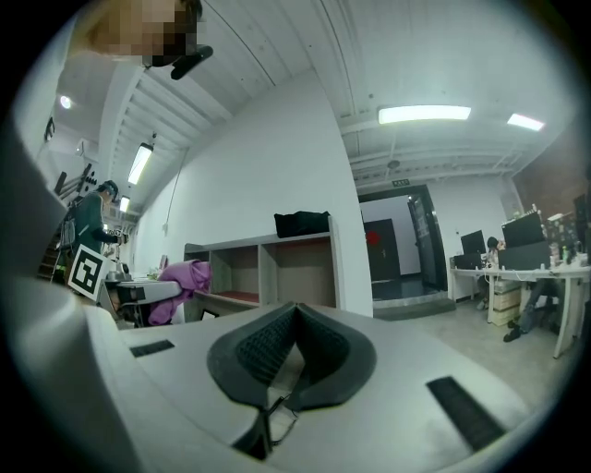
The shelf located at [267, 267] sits 49.5 centimeters from the camera.
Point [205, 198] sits 97.4 centimeters from the camera.
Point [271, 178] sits 70.4 centimeters from the camera.
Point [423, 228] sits 269.0 centimeters from the camera.
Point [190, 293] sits 19.6 centimeters from the camera.
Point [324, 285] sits 49.0 centimeters from the camera.
